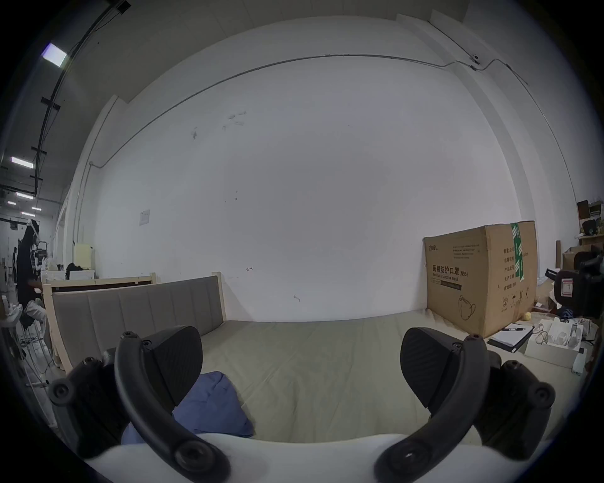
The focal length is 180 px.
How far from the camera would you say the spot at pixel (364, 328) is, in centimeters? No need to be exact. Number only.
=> 90
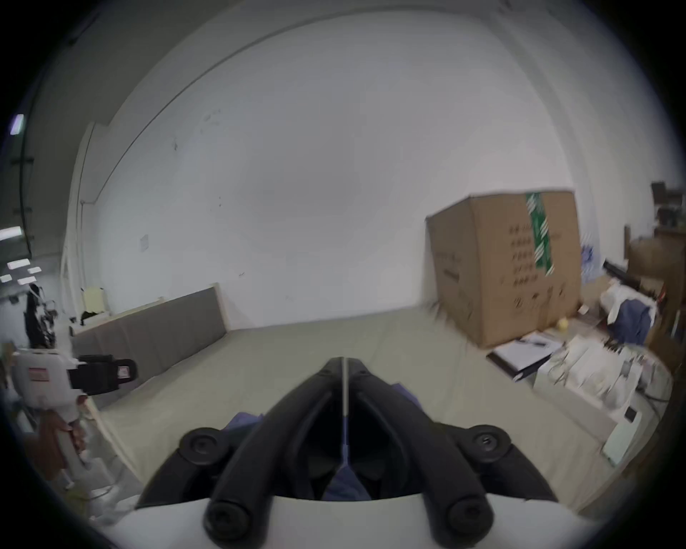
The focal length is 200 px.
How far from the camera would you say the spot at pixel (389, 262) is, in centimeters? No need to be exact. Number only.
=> 118
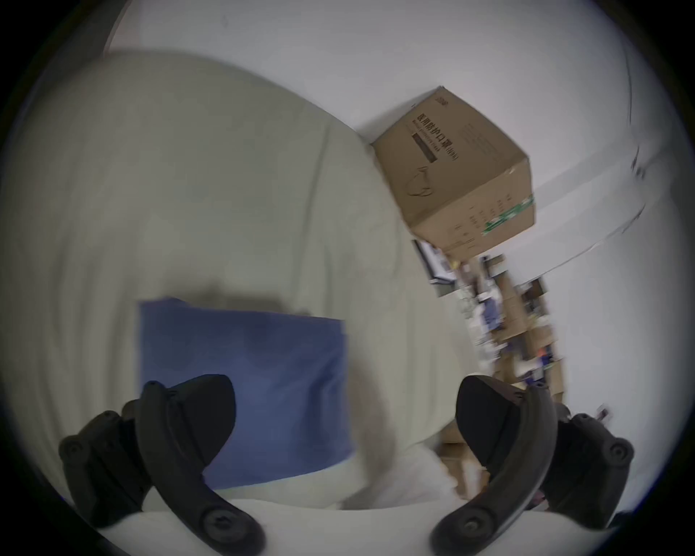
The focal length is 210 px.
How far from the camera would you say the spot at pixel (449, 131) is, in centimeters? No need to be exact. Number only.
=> 60
